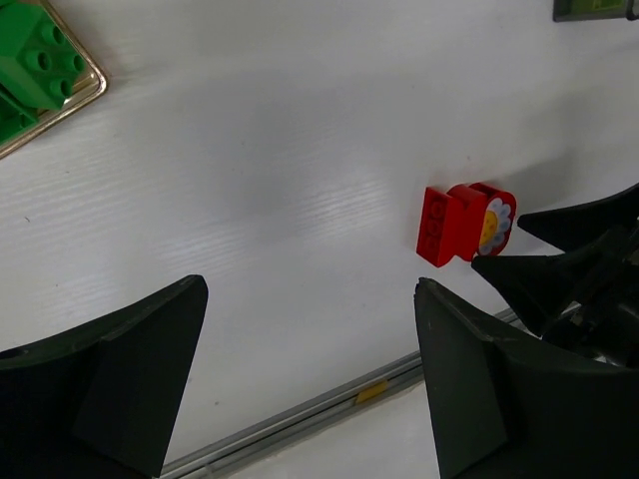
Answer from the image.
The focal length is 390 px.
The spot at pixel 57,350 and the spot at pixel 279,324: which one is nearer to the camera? The spot at pixel 57,350 is closer to the camera.
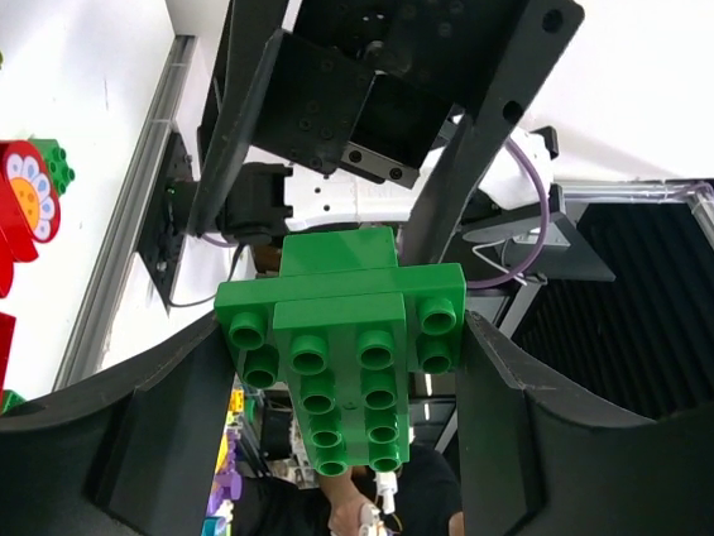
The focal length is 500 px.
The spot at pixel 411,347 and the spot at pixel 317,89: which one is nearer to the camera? The spot at pixel 411,347 is closer to the camera.
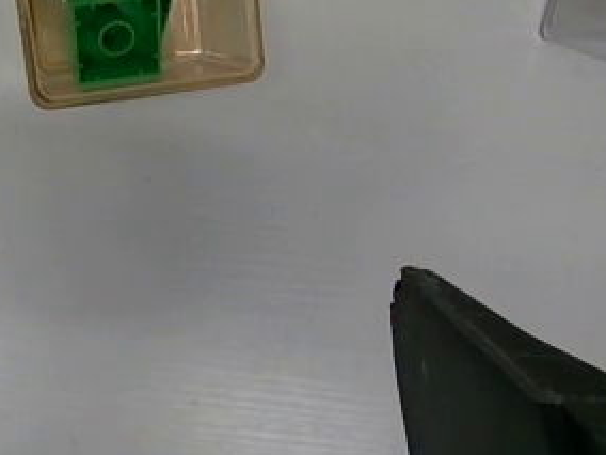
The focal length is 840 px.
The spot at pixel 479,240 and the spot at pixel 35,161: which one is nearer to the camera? The spot at pixel 35,161 is closer to the camera.
